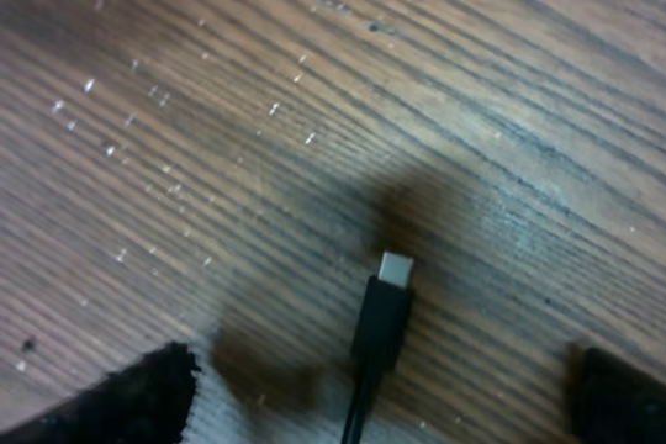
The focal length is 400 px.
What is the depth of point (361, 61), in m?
0.106
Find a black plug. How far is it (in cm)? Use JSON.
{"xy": [385, 312], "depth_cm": 9.9}
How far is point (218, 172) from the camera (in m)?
0.108
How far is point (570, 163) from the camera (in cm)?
10.1
